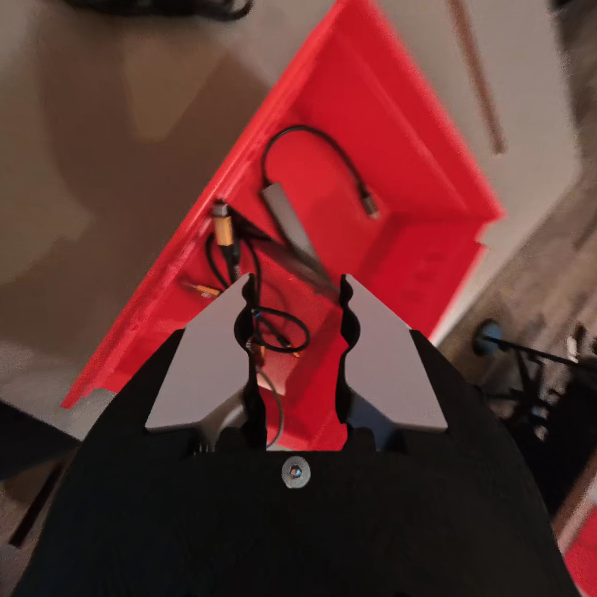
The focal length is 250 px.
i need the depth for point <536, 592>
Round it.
About 0.04 meters from the camera.
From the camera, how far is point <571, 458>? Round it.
Point <571, 458> sits about 1.10 meters away.
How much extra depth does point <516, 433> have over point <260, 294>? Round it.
by 1.24 meters
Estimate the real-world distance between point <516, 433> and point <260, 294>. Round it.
Roughly 1.99 meters.
